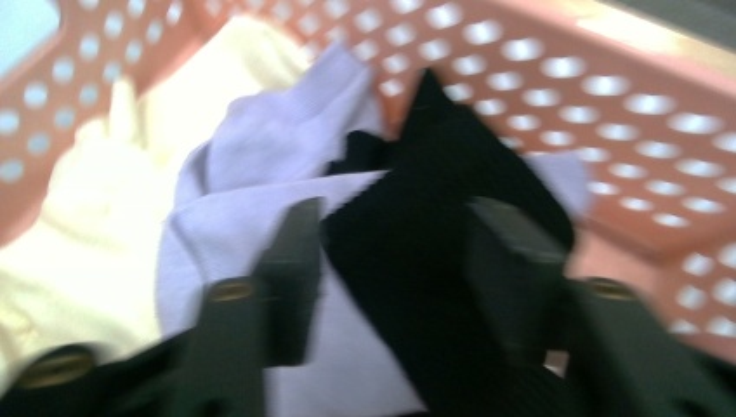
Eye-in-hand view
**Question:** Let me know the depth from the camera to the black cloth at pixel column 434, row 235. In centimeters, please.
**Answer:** 12.8

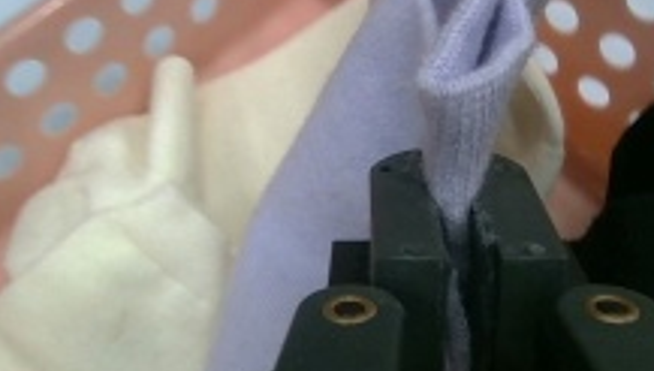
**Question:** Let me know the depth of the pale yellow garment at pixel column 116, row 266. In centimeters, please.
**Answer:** 12.0

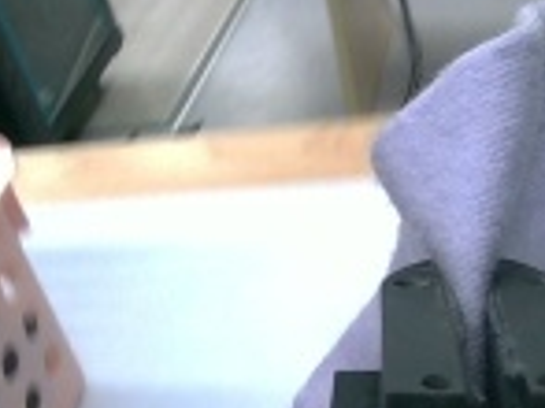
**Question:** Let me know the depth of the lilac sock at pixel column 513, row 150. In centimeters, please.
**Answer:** 9.7

